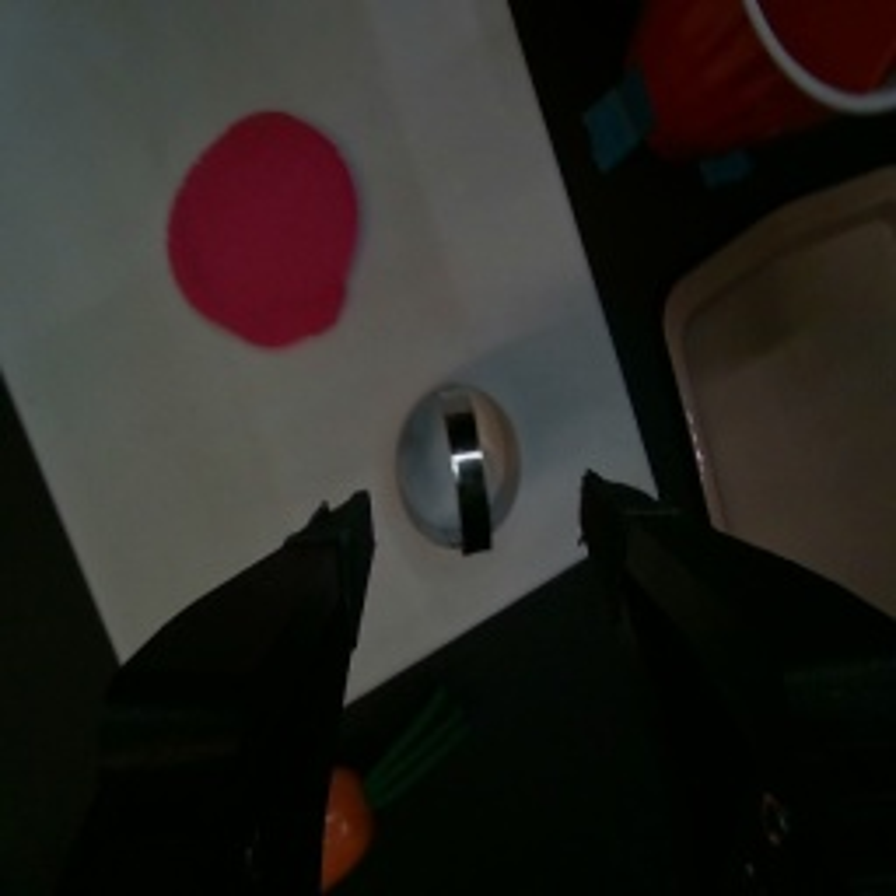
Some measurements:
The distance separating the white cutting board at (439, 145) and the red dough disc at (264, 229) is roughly 9 centimetres.
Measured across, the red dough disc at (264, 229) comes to 9 centimetres.
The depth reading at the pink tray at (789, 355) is 28 centimetres.
